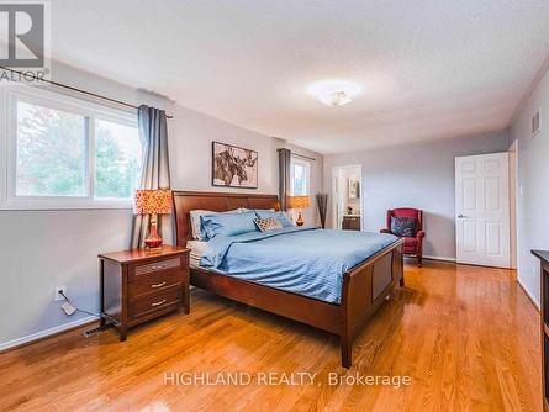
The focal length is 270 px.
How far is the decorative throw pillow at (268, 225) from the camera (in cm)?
353.2
